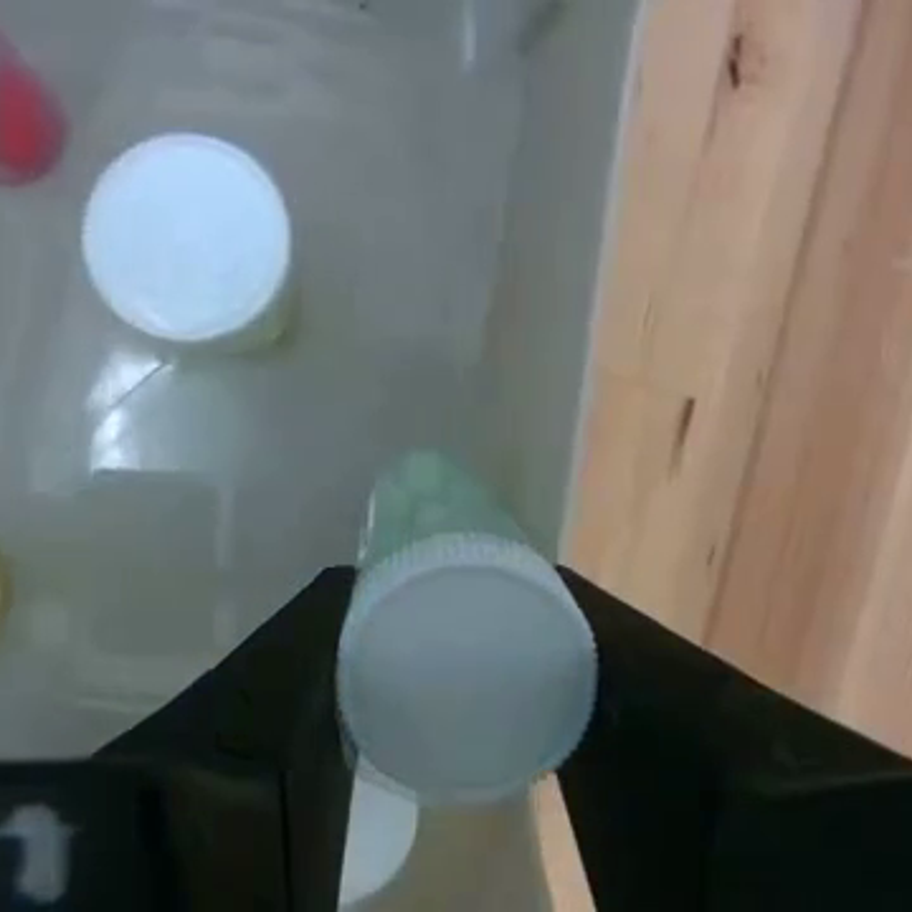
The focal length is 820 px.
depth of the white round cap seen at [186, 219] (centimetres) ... 10
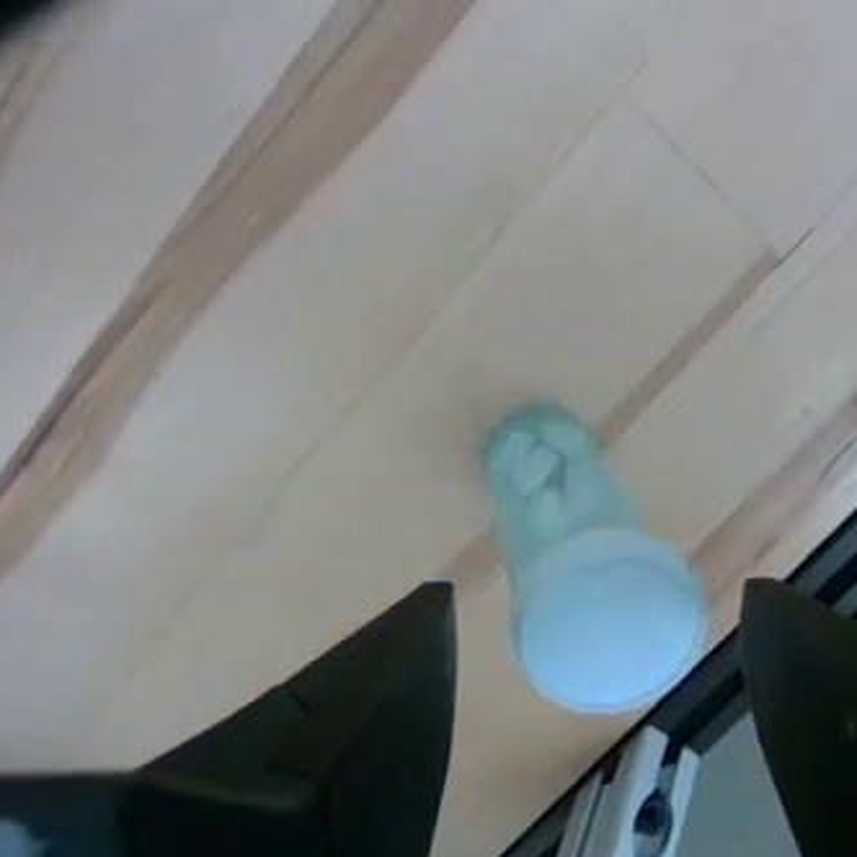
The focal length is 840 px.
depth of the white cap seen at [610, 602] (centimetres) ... 12
